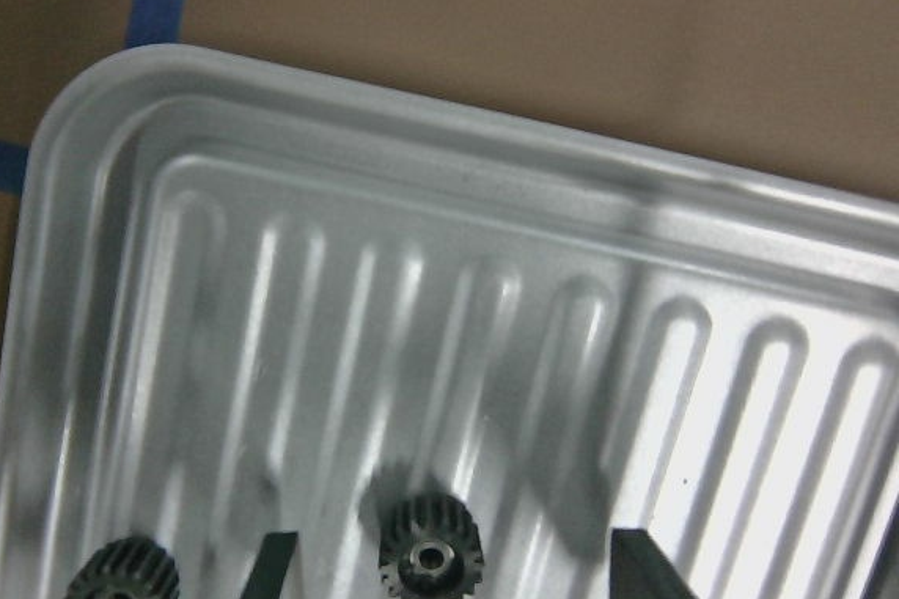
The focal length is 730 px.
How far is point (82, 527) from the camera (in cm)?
16.0
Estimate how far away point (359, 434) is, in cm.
15.5
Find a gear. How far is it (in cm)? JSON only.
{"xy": [429, 549], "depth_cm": 15.1}
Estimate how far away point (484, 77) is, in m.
0.143
